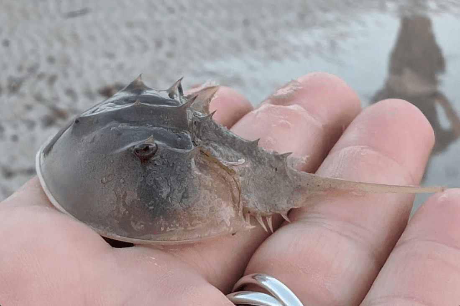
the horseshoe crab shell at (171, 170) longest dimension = 80 millimeters
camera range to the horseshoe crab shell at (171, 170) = 124 millimeters
